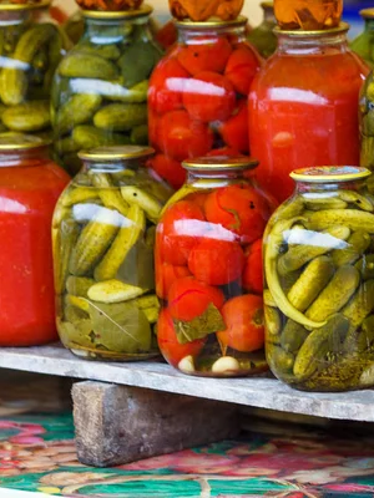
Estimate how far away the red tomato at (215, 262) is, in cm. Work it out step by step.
Endpoints: (187, 262), (243, 262)
Physical span ≈ 6.2 cm
Span in the image = 243 − 187 = 56 px
Focal length ≈ 2330 px
Distance = focal length × physical span / span in the image = 2330 × 6.2 / 56 = 258.0 cm
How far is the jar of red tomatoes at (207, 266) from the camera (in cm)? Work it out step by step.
Endpoints: (221, 155), (209, 376)
Physical span ≈ 24.7 cm
Span in the image = √((221 − 209)² + (376 − 155)²) = 221 px
Distance = focal length × physical span / span in the image = 2330 × 24.7 / 221 = 260.4 cm
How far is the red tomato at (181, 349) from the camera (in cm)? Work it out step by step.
Endpoints: (159, 312), (203, 346)
Physical span ≈ 6.3 cm
Span in the image = √((203 − 159)² + (346 − 312)²) = 56 px
Distance = focal length × physical span / span in the image = 2330 × 6.3 / 56 = 262.1 cm
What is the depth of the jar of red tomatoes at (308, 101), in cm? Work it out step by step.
Endpoints: (280, 29), (280, 202)
Physical span ≈ 19.8 cm
Span in the image = 202 − 29 = 173 px
Distance = focal length × physical span / span in the image = 2330 × 19.8 / 173 = 266.7 cm
